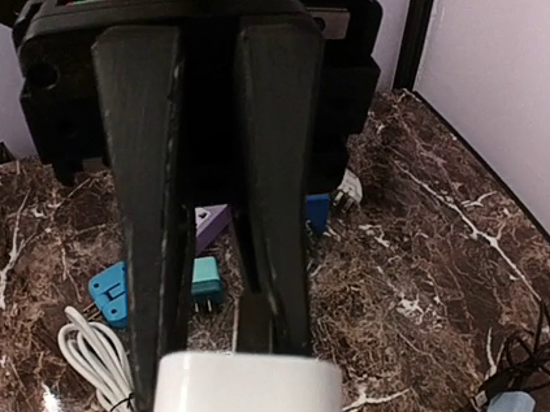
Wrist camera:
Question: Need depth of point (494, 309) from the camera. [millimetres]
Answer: Point (494, 309) sits about 449 millimetres away.

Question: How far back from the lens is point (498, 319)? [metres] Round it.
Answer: The camera is 0.44 metres from point (498, 319).

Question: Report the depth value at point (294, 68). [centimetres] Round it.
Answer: The camera is 9 centimetres from point (294, 68).

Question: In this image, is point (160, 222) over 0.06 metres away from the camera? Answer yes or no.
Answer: yes

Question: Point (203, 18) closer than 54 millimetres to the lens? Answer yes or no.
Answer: no

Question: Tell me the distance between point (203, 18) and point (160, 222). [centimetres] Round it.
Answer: Close to 5 centimetres.

